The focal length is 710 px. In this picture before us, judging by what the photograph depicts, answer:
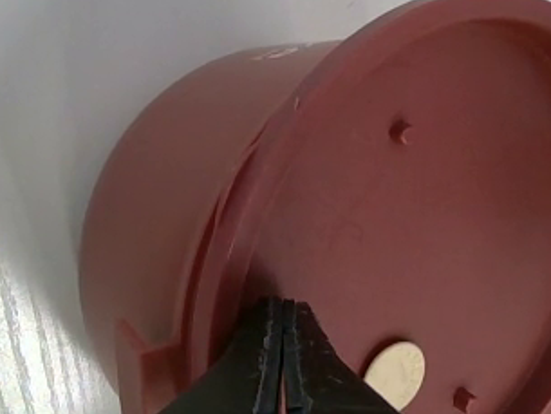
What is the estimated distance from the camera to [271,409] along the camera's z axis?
0.295 feet

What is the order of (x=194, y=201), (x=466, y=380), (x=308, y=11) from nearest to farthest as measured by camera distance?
(x=194, y=201), (x=466, y=380), (x=308, y=11)

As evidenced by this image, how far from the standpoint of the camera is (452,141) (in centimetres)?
16.9

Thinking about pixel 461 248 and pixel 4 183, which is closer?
pixel 461 248

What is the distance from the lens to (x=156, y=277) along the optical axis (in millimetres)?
149

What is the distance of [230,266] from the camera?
133 mm

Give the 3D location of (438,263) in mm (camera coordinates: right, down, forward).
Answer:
(42, 14, 178)

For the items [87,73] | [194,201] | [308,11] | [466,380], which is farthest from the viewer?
[308,11]

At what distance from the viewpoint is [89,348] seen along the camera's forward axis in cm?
23.3

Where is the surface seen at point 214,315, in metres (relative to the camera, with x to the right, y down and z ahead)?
(-0.011, 0.021, 0.133)

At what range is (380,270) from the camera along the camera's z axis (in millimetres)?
168

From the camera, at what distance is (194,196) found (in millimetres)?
146

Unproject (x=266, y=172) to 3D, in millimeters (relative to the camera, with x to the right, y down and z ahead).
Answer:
(-2, -6, 133)

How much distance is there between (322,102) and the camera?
13.6 centimetres

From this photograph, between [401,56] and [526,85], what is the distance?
0.045 m

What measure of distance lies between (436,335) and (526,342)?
41 millimetres

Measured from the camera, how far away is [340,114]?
14.8 centimetres

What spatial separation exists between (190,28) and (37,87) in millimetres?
54

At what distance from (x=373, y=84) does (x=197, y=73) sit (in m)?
0.093

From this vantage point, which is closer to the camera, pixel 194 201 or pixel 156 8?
pixel 194 201

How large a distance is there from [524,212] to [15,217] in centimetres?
14.9

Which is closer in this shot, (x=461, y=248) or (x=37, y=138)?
(x=461, y=248)

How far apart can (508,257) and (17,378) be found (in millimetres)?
154
